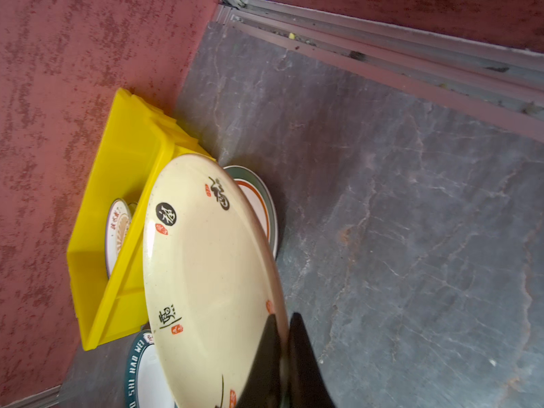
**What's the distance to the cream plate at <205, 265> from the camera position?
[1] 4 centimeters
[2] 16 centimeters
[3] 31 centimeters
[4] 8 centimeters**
2

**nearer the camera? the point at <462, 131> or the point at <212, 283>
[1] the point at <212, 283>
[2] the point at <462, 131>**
1

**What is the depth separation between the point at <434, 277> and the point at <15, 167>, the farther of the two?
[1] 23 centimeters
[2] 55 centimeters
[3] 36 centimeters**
1

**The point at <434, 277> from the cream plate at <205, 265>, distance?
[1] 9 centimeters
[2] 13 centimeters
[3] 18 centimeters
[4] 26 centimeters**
3

